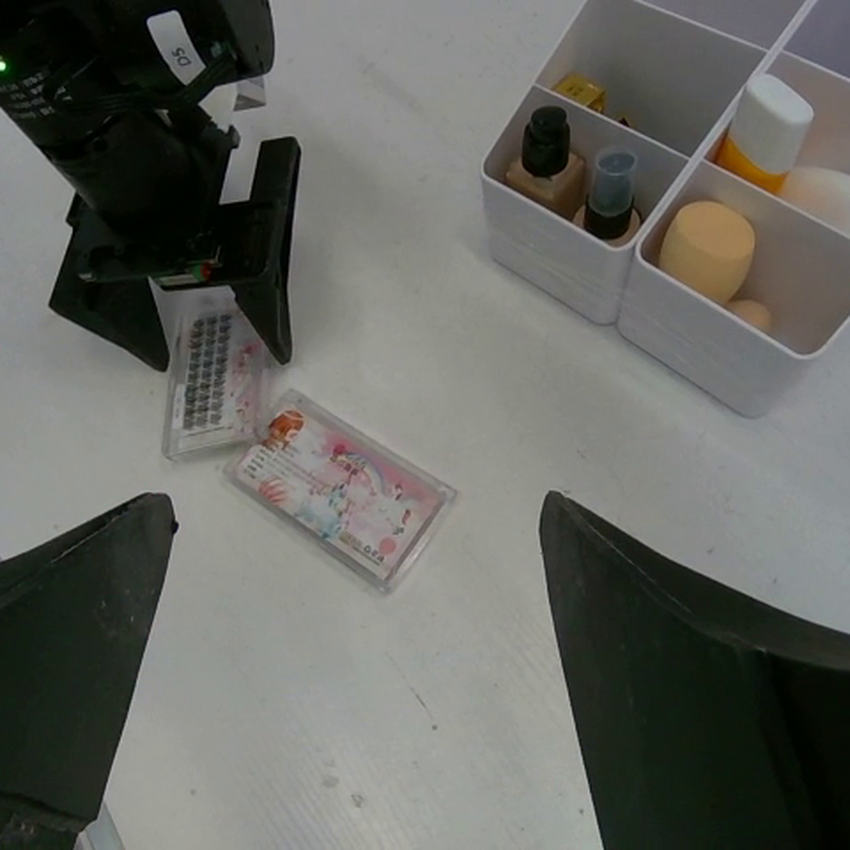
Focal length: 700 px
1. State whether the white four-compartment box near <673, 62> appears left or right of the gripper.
Right
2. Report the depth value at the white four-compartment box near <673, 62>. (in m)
0.344 meters
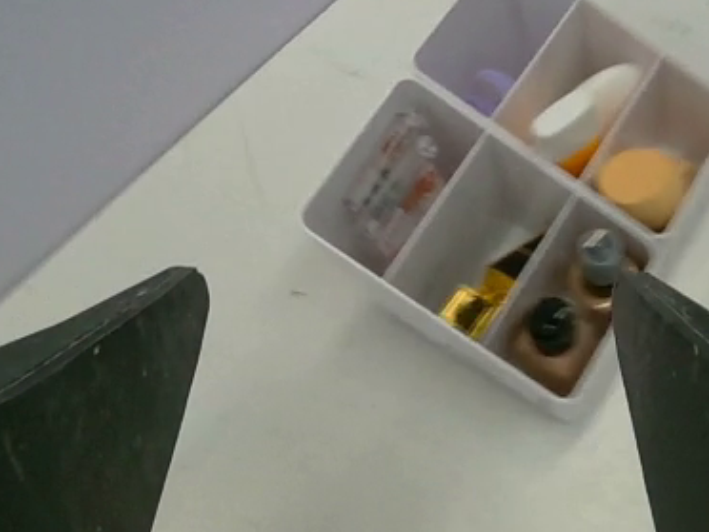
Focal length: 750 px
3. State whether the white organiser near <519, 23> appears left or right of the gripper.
Right
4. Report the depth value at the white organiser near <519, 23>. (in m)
0.445 meters
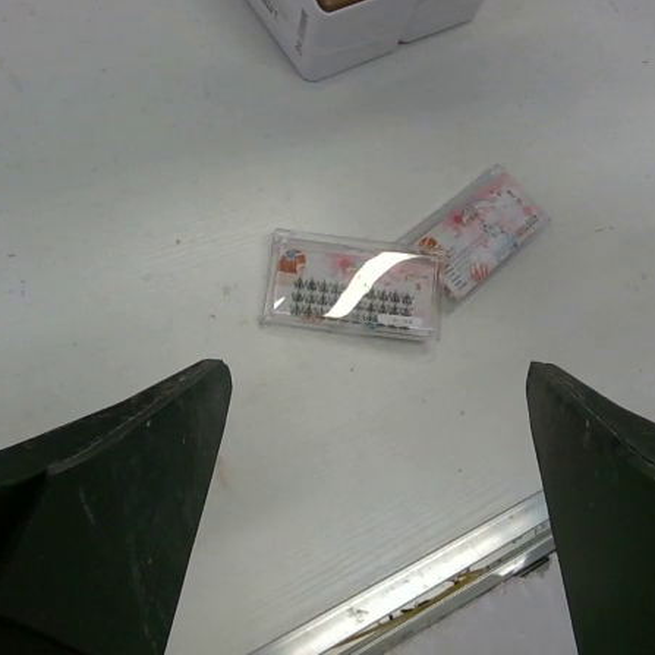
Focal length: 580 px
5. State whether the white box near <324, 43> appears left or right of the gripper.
Left
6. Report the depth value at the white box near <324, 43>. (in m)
0.401 meters
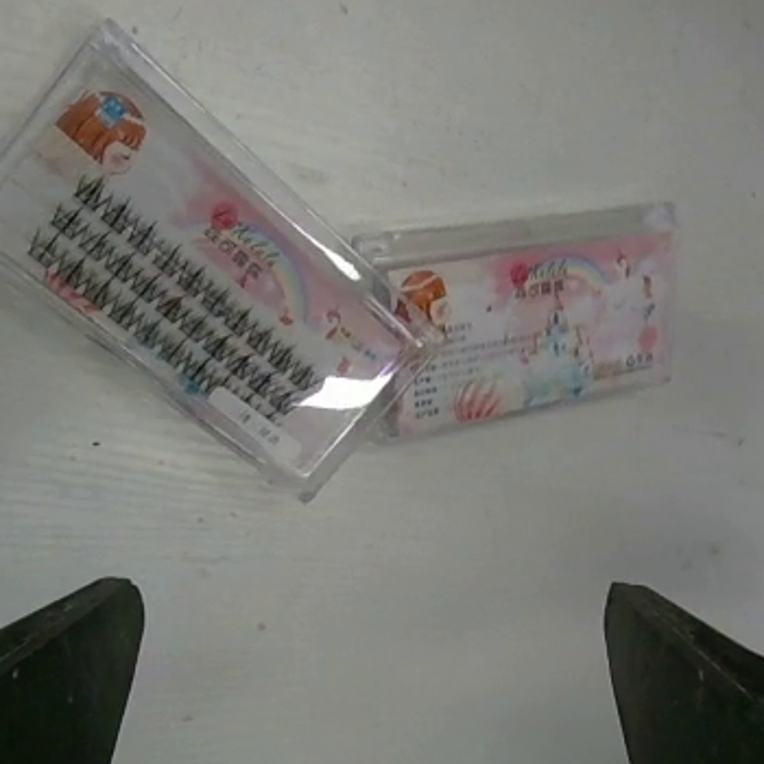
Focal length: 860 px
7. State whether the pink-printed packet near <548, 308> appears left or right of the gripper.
Right
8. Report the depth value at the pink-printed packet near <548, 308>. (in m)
0.276 meters
